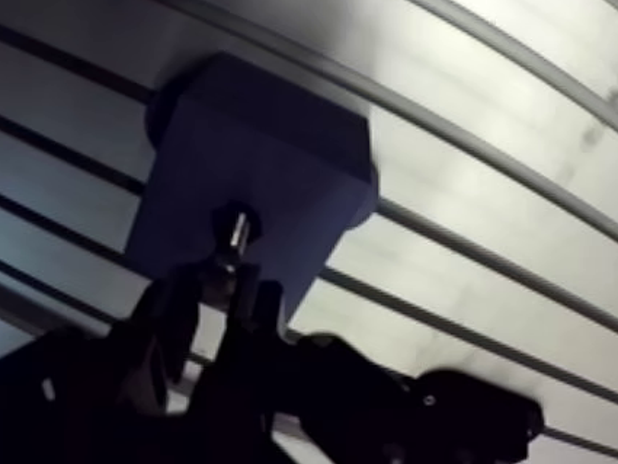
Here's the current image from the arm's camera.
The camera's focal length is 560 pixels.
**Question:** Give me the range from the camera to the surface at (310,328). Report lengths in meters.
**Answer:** ~0.321 m

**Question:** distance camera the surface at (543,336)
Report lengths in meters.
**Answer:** ~0.312 m

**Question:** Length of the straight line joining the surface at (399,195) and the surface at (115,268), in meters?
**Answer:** ~0.167 m

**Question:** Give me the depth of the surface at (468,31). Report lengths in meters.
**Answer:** ~0.232 m

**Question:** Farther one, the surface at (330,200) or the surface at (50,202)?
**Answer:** the surface at (50,202)

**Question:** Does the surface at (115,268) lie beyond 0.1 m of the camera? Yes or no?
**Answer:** yes

